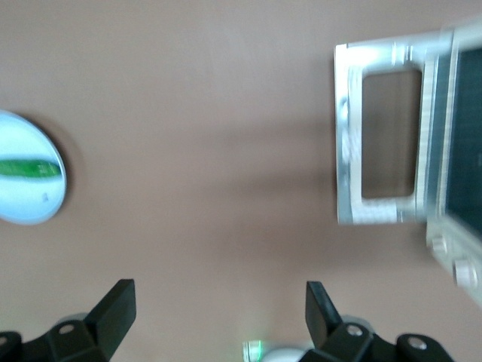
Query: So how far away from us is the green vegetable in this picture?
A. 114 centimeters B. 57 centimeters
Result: B
